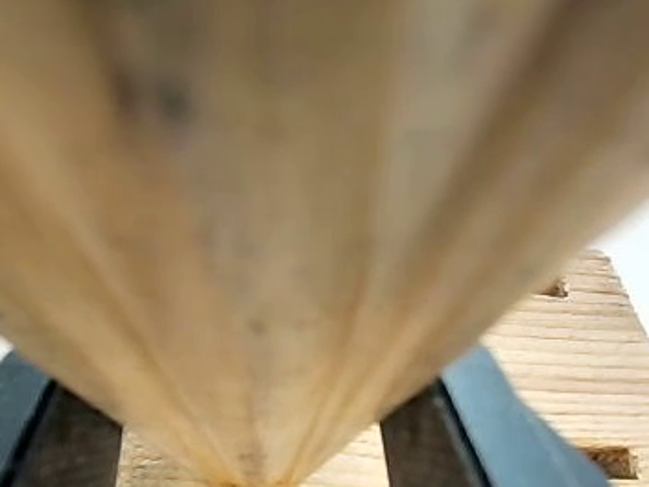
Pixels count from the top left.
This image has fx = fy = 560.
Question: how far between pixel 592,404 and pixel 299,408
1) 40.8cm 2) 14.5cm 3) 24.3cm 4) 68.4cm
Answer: 2

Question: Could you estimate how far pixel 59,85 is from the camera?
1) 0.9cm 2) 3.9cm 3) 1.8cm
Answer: 2

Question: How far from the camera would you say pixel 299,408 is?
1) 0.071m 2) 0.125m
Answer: 1

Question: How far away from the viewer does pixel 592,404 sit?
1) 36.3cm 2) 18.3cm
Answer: 2

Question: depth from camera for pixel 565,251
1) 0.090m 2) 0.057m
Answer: 2

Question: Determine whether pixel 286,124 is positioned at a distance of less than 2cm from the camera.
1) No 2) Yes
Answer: 1

